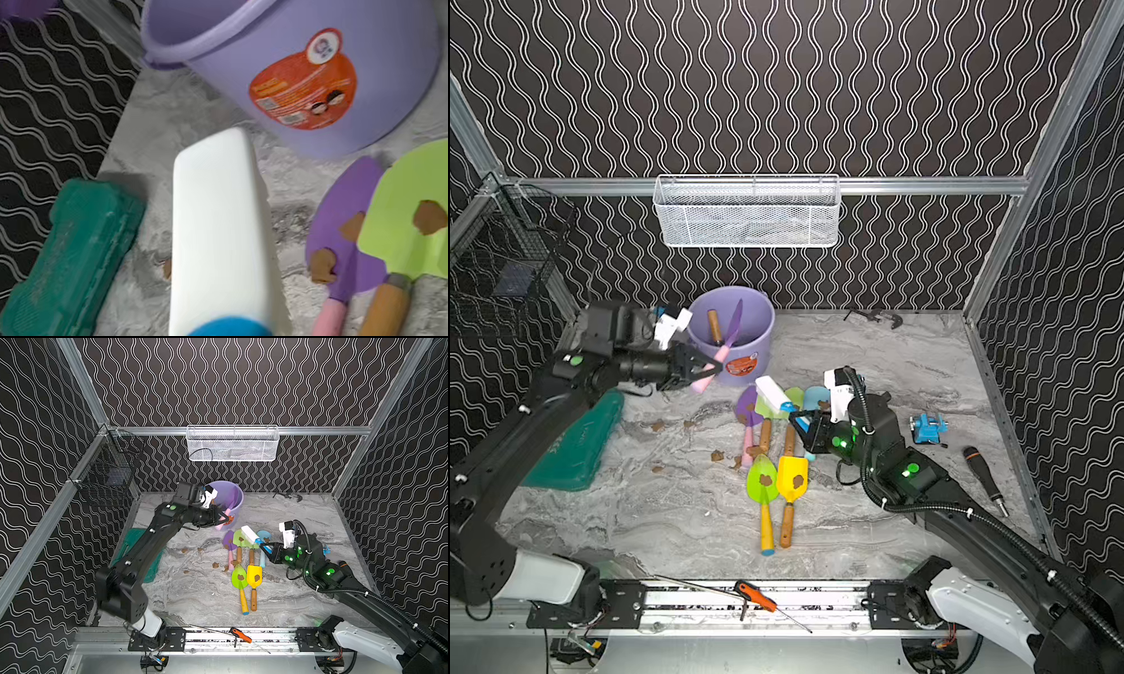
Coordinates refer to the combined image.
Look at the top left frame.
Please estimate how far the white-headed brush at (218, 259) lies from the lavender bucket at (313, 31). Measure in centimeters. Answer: Around 20 centimeters, point to point.
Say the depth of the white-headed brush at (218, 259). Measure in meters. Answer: It's 0.13 meters away.
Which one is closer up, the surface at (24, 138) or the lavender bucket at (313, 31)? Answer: The lavender bucket at (313, 31), it seems.
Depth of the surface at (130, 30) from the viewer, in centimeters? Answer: Roughly 86 centimeters from the viewpoint.
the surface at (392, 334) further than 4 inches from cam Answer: yes
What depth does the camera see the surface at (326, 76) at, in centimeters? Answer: It's roughly 31 centimeters from the lens.
